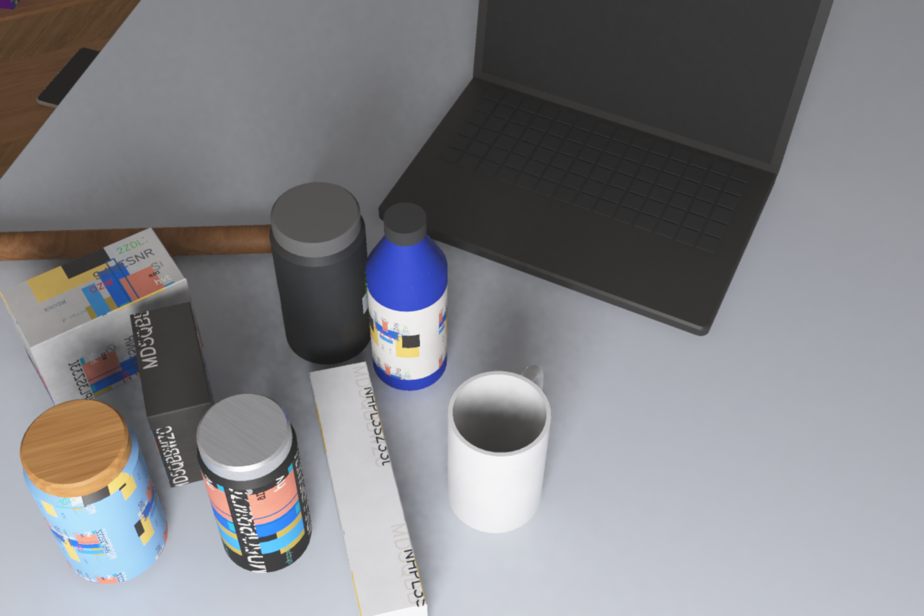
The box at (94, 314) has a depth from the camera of 874 mm.
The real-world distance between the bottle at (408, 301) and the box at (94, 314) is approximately 233 mm.
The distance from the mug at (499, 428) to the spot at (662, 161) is 346 mm.
